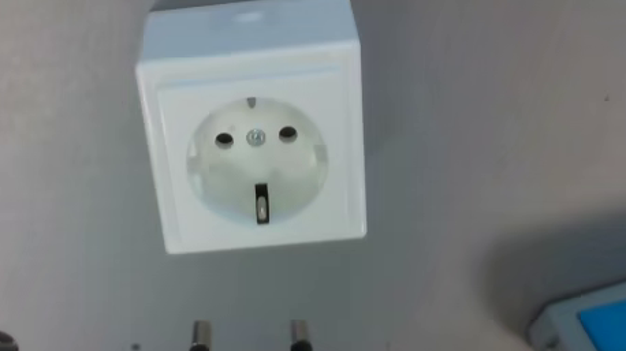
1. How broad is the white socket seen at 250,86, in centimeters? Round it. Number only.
6
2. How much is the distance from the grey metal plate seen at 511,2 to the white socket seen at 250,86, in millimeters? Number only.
95
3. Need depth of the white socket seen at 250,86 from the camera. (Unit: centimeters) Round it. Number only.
22
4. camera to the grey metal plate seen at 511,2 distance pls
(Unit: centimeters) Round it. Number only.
26
